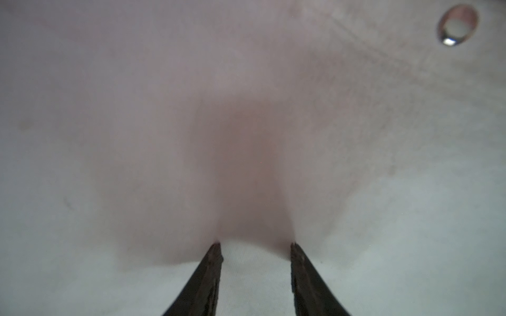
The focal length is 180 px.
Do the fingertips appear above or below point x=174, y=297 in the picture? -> above
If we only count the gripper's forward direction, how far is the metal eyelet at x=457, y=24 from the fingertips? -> 1.6 centimeters
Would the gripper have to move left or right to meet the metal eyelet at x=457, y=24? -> right
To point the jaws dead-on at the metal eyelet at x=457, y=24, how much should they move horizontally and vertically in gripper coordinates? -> 7.4 centimeters right, 9.9 centimeters up
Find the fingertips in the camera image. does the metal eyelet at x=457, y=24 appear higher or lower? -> higher
